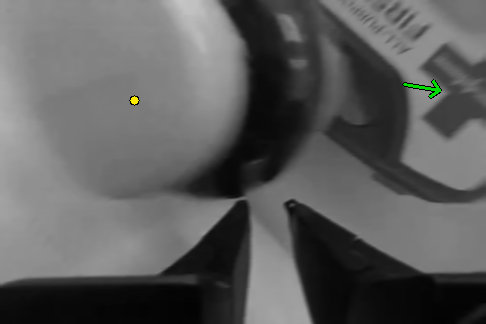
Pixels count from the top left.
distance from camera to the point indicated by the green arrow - 15.4 cm
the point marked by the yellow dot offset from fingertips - 3.4 cm to the left; 4.7 cm up; 3.2 cm back
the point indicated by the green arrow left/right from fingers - 9.3 cm to the right
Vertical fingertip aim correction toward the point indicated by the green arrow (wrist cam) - up
